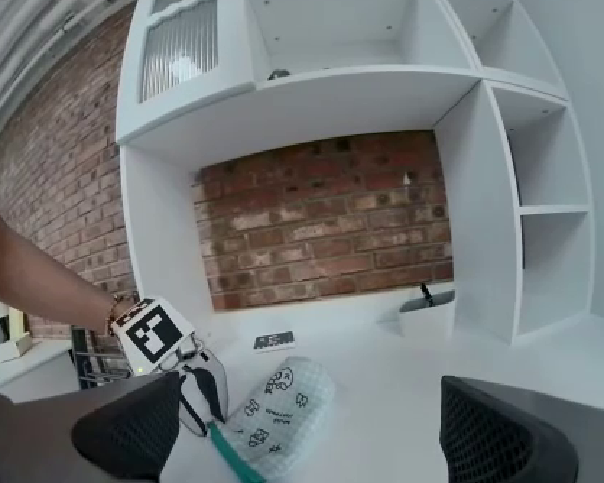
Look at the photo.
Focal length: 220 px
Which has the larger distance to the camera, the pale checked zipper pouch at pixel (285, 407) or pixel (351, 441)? The pale checked zipper pouch at pixel (285, 407).
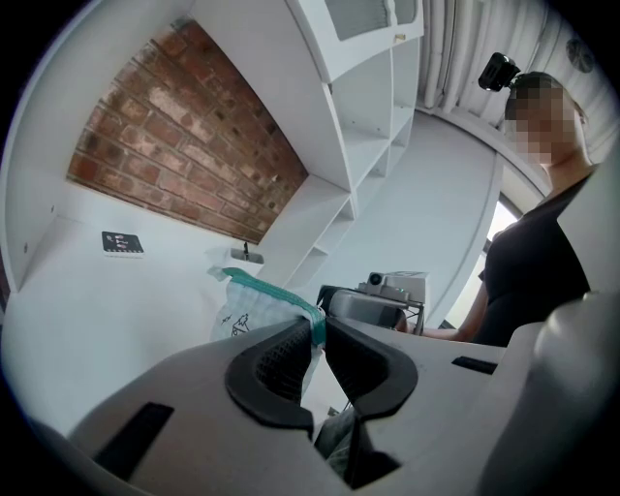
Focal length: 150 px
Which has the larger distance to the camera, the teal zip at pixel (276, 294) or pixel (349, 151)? Pixel (349, 151).
